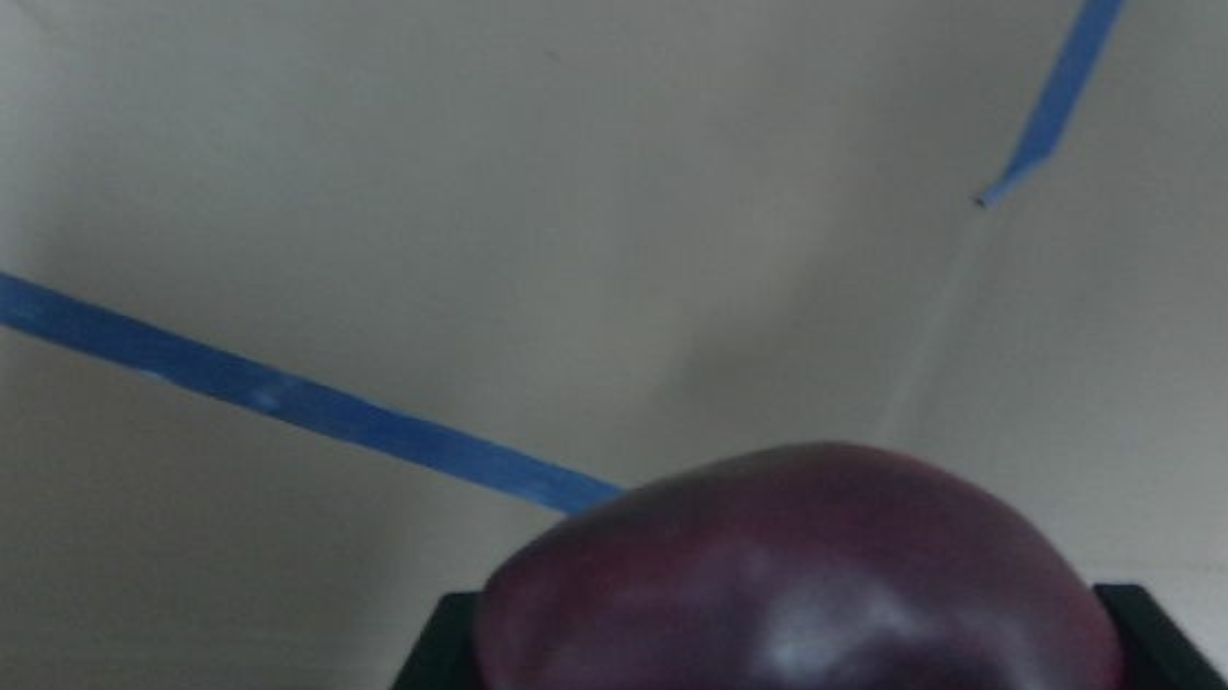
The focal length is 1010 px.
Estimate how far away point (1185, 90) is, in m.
0.256
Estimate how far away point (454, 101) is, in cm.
21.7
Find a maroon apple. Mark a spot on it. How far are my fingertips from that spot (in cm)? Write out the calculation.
Where the fingertips would meet: at (785, 613), depth ≈ 16.0 cm
Maroon apple: at (828, 605), depth ≈ 13.1 cm
Forward = object depth - fingertip depth = 13.1 - 16.0 = -2.9 cm
Right of the fingertips ≈ 0.3 cm
Down from the fingertips ≈ -1.1 cm
Total distance = sqrt(forward^2 + right^2 + down^2) = sqrt((-2.9)^2 + 0.3^2 + (-1.1)^2) = 3.1 cm
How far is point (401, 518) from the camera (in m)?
0.224
